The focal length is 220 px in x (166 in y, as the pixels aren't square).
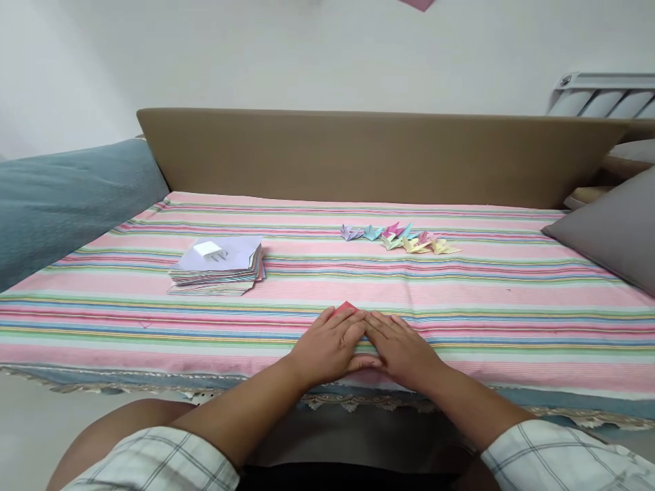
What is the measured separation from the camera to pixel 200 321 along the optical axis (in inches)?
14.51

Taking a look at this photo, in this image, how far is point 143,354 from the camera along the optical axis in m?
0.342

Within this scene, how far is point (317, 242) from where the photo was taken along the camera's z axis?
587mm

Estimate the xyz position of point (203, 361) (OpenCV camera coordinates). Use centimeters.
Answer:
(-18.8, 23.4, 33.5)

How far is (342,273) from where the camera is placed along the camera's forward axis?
468mm

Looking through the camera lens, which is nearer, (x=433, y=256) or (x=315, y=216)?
(x=433, y=256)

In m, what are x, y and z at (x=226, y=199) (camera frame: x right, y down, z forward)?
(-0.355, -0.214, 0.779)

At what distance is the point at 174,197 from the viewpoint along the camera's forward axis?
32.58 inches

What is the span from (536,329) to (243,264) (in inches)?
20.44

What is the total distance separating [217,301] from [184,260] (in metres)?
0.122

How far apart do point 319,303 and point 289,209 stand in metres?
0.465

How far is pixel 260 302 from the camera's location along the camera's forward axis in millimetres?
400

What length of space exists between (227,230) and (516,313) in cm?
71.1

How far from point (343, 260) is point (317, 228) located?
0.189m

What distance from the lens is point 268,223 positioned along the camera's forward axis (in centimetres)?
67.4

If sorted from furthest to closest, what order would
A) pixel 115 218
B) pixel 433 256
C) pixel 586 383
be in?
pixel 115 218 → pixel 433 256 → pixel 586 383

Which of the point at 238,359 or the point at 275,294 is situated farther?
the point at 275,294

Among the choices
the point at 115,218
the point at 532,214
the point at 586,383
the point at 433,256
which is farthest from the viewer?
the point at 532,214

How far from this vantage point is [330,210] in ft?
2.406

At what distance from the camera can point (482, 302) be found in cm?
39.9

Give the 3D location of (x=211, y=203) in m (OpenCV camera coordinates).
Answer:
(-0.404, -0.195, 0.770)

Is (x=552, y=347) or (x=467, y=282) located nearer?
(x=552, y=347)

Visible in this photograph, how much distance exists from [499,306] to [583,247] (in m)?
0.385
